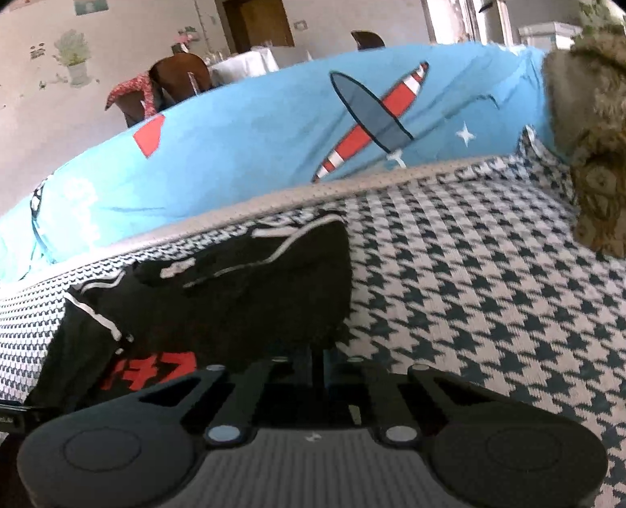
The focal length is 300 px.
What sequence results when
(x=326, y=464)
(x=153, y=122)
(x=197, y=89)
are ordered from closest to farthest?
1. (x=326, y=464)
2. (x=153, y=122)
3. (x=197, y=89)

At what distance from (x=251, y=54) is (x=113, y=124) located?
99.8cm

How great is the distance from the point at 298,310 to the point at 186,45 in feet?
9.51

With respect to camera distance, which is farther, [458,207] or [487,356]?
[458,207]

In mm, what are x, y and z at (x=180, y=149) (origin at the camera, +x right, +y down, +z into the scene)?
(-181, -146, 368)

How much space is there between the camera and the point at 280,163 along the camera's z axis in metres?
0.36

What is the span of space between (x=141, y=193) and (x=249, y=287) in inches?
11.23

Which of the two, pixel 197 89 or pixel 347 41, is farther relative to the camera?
pixel 347 41

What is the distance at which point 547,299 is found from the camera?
6.10 inches

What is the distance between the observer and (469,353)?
14.7 centimetres

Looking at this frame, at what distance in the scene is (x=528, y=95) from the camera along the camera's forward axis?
27.9cm

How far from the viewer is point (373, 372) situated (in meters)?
0.09

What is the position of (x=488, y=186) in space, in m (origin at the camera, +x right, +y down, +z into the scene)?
(0.197, -0.079, 0.292)

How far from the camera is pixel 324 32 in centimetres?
304.1

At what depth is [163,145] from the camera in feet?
1.21

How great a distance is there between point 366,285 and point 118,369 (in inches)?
8.62

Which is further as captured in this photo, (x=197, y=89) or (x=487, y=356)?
(x=197, y=89)

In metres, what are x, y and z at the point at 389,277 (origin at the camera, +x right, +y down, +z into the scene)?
(0.056, 0.017, 0.215)

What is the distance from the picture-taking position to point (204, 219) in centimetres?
38.2

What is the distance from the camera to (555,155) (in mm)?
267

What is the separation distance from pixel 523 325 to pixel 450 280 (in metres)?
0.06

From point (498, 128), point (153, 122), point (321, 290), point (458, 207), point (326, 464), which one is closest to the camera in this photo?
point (326, 464)

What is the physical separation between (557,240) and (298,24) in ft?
13.76
